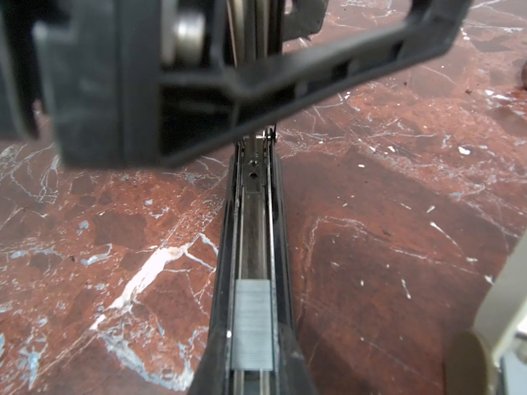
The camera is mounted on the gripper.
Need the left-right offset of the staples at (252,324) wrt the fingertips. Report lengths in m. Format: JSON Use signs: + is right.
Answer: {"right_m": 0.002}
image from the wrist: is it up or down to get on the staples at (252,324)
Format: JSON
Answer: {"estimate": "up"}
